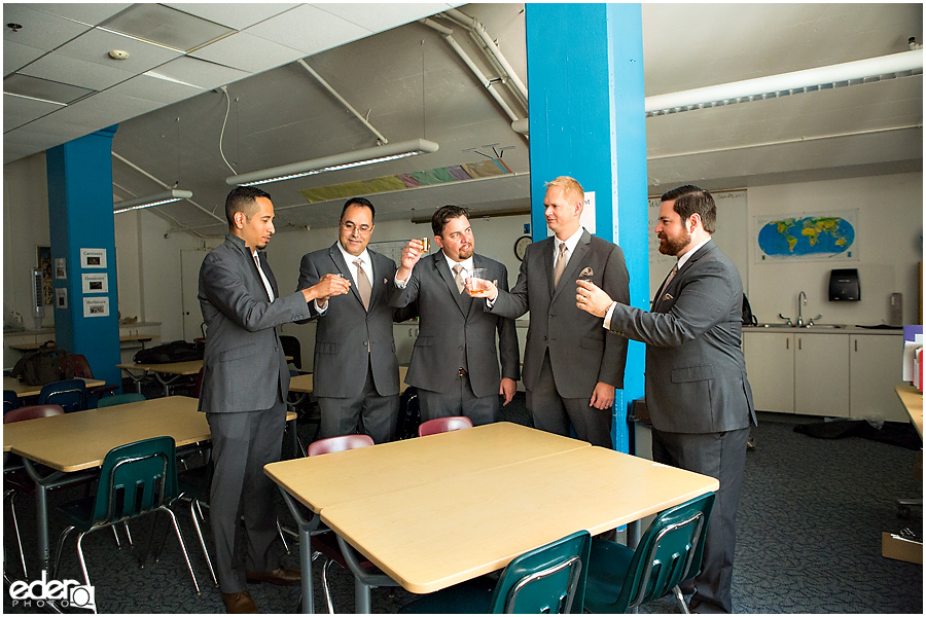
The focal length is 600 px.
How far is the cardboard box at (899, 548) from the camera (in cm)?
324.4
